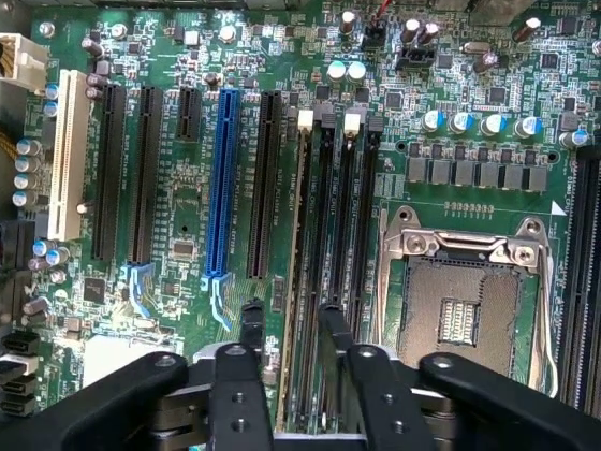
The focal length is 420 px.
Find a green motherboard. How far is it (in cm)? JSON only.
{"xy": [173, 204], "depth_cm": 21.6}
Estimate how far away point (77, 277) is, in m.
0.225
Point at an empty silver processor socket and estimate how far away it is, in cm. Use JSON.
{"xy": [457, 307], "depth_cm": 19.3}
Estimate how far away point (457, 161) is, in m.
0.189
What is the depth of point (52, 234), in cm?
20.9
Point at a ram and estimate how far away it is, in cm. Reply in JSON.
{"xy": [291, 258], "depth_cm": 20.3}
